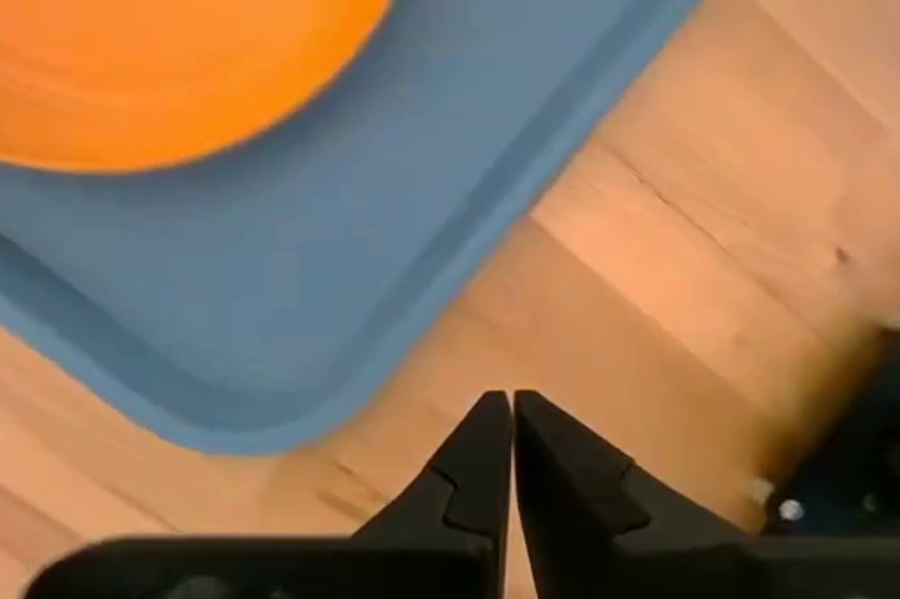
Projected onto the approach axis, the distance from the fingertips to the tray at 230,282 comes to 13.7cm.
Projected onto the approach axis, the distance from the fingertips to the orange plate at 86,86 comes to 13.7cm.
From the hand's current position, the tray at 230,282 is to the left.
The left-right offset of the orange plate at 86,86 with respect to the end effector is 15.5cm left.
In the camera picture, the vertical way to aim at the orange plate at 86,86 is up.
